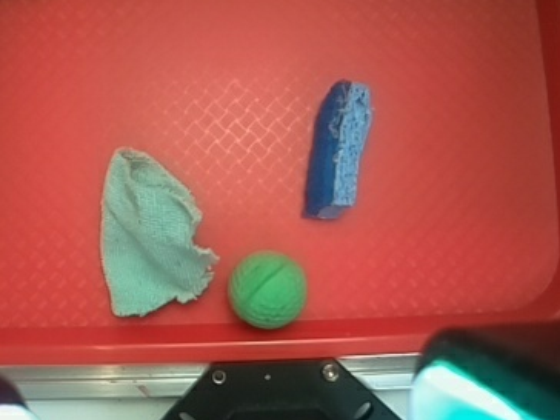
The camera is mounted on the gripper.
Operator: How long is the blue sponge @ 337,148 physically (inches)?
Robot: 2.9 inches
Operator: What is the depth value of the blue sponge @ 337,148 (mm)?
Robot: 258 millimetres
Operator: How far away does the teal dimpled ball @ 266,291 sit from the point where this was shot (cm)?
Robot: 25.2 centimetres
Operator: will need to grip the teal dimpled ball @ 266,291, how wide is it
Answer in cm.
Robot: 4.0 centimetres
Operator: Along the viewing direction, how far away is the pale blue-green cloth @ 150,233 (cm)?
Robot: 23.5 centimetres
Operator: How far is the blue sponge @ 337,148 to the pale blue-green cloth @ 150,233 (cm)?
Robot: 10.3 centimetres
